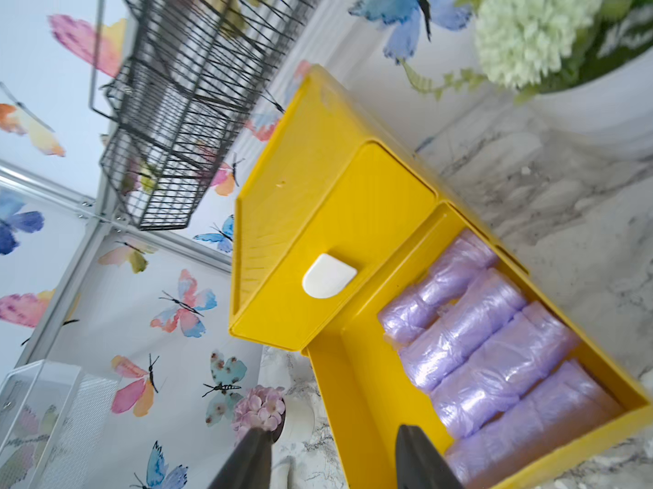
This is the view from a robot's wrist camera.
How far in front of the end effector tip, along its axis, is the lilac roll located at [528, 347]? Round it.
around 3 in
Compute the lateral displacement of the lilac roll located at [528, 347] from the center of the fingertips. Round it.
right: 5 in
Is the gap between the fingertips and the yellow drawer located at [366, 210] smaller than 9 in? Write 1 for yes and 0 for no.
1
